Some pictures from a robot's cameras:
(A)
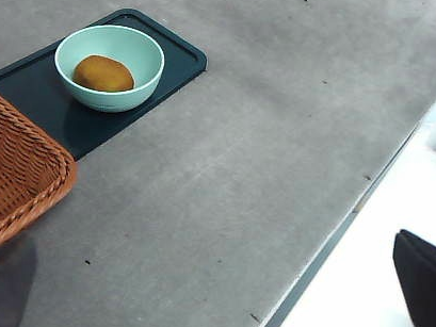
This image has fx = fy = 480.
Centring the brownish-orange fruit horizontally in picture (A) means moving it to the right.
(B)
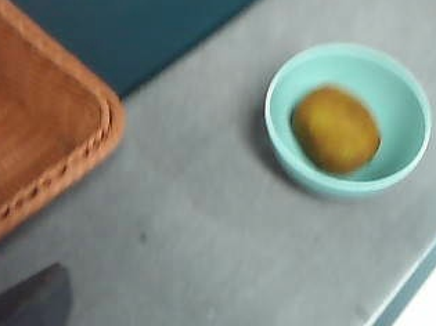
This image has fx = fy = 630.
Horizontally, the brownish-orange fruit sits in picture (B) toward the right.
